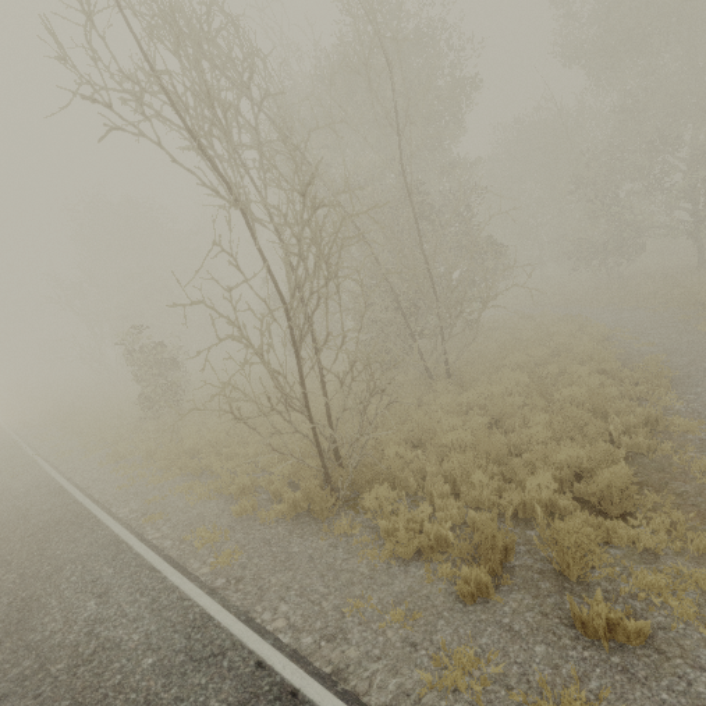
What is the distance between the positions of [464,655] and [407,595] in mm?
1074

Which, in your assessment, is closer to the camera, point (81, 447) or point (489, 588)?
point (489, 588)

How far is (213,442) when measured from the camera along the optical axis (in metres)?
11.9

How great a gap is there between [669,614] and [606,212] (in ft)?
74.3

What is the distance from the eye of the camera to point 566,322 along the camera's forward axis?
17572 mm

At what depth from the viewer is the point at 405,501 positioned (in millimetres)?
6962

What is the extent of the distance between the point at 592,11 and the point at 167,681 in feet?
98.3

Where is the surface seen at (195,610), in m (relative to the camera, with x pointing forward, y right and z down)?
(5.42, -2.04, 3.34)

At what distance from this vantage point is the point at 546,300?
27.1 metres

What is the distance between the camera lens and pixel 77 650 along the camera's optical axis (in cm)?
498

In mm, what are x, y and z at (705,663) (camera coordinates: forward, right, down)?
(3777, 3028, 2688)

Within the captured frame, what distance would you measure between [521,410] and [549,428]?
237 centimetres

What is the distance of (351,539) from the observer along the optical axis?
6640 millimetres

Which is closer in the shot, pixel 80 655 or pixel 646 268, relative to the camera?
pixel 80 655

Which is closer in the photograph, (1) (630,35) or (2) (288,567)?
(2) (288,567)

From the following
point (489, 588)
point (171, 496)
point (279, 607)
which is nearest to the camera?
point (489, 588)

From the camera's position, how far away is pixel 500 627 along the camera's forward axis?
14.8 feet

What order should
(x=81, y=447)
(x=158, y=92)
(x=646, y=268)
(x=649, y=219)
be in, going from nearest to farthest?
(x=158, y=92) < (x=81, y=447) < (x=649, y=219) < (x=646, y=268)

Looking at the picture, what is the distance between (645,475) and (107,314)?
34756mm

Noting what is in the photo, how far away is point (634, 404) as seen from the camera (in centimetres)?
974

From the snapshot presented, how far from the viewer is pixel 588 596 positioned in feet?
15.5
